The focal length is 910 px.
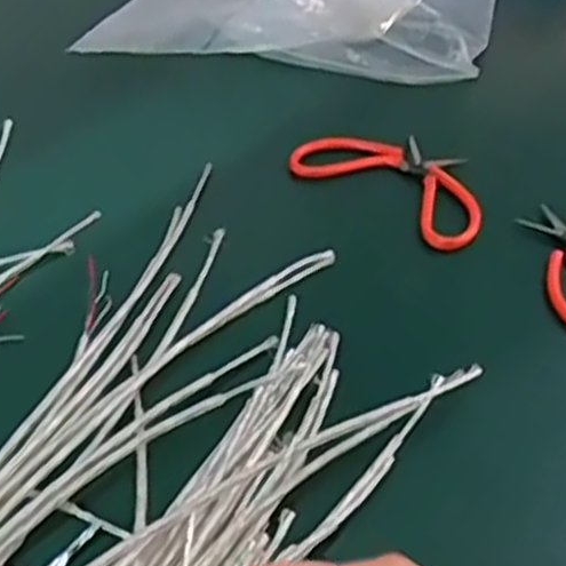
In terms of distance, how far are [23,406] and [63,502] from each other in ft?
0.23

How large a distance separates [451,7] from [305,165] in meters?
0.24

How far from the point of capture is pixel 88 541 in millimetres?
406

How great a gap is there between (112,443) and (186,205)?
194mm

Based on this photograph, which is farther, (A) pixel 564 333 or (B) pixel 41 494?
(A) pixel 564 333

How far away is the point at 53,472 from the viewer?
16.75 inches

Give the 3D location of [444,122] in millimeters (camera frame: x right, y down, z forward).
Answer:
(125, -124, 715)

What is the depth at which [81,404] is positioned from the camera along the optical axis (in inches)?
17.79

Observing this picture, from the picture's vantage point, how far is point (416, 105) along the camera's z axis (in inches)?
27.65

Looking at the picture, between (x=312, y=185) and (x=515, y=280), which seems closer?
(x=515, y=280)

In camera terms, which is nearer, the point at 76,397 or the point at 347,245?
the point at 76,397

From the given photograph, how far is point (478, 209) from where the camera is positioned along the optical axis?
0.57 m

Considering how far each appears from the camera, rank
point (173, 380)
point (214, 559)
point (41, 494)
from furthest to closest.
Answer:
point (173, 380) > point (41, 494) > point (214, 559)

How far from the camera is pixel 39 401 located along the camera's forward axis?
46.6 centimetres

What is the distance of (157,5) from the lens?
0.73 metres

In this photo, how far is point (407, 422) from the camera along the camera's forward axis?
1.478ft

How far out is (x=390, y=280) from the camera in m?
0.55

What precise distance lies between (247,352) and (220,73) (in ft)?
0.90

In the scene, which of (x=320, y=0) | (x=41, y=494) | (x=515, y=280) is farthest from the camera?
(x=320, y=0)

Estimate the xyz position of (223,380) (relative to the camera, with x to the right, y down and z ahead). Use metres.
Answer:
(-0.031, 0.050, 0.470)

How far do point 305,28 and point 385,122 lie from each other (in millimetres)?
96

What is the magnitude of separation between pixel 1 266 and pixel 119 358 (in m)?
0.11

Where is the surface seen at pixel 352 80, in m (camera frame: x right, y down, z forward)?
(0.053, -0.154, 0.694)
